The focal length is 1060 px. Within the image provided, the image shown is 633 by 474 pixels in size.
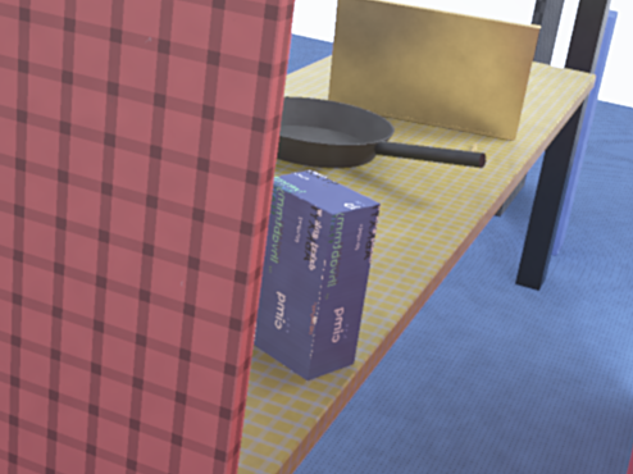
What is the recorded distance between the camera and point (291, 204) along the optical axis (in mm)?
956

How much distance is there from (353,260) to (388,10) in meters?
0.87

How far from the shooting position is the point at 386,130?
1.65 meters

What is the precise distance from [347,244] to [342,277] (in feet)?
0.11

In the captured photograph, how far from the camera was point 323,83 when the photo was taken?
2.01 meters

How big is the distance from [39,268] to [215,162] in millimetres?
162

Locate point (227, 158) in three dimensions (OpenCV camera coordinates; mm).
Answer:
(-53, -47, 628)

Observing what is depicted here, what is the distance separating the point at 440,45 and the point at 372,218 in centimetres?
85.7

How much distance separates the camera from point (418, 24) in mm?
1736

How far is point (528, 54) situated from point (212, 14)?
3.933ft

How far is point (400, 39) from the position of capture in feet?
5.77

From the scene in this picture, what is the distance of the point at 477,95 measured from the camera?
178.4cm

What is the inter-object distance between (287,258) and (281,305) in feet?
0.16

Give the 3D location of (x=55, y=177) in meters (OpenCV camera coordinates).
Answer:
(-0.168, -0.038, 0.680)

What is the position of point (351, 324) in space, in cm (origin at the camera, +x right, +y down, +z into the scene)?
(3.3, 8.3, 99.8)

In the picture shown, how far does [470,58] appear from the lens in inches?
68.80

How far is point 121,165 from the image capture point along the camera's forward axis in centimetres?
65.8

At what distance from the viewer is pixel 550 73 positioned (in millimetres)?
2357
